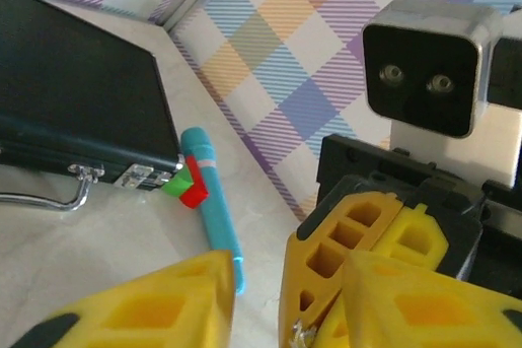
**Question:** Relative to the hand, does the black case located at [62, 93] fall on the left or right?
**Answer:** Left

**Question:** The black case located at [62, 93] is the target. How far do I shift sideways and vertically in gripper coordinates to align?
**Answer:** 8.5 in left, 2.8 in down

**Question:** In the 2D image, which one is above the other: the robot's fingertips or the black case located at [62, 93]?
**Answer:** The black case located at [62, 93]

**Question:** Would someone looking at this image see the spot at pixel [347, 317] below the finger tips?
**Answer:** Yes

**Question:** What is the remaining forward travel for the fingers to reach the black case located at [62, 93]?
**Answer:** Around 11.4 in

